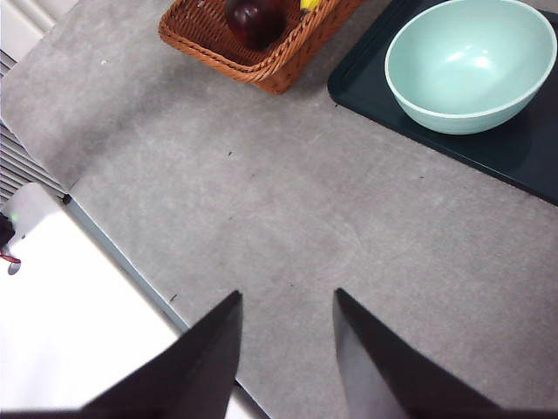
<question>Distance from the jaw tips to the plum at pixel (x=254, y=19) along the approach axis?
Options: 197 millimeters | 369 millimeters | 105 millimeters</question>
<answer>369 millimeters</answer>
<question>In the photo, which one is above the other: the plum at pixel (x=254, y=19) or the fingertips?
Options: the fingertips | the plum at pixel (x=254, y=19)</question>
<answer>the plum at pixel (x=254, y=19)</answer>
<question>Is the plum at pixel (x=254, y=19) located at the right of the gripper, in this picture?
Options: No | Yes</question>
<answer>No</answer>
